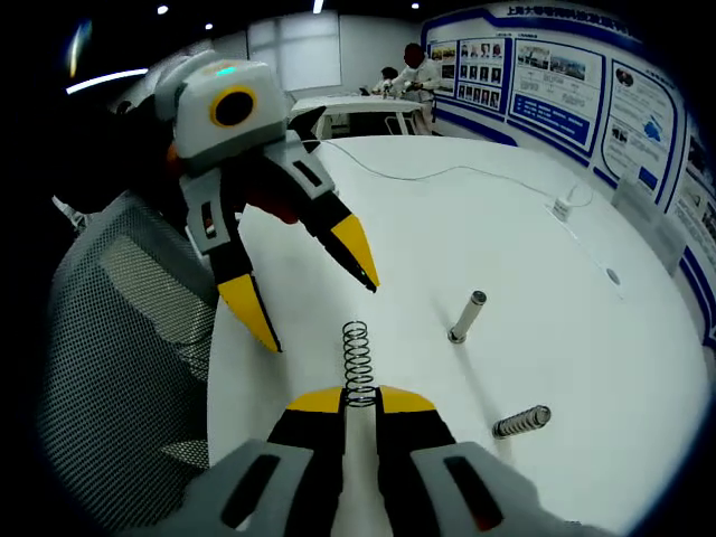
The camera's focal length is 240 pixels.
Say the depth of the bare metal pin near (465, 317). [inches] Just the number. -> 6.5
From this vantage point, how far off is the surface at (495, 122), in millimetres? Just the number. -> 2112
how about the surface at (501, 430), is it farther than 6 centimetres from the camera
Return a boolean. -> True
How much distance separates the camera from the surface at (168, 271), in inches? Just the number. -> 7.8
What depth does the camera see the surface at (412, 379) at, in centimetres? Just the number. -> 17.0
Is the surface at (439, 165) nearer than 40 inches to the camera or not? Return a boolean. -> True
